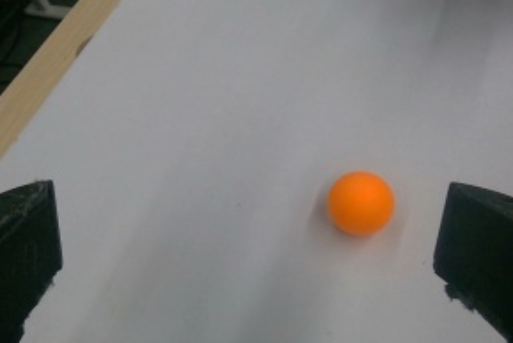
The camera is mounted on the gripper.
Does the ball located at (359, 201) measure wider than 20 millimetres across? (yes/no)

yes

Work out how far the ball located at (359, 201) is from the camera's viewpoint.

Somewhere near 23.0 centimetres.

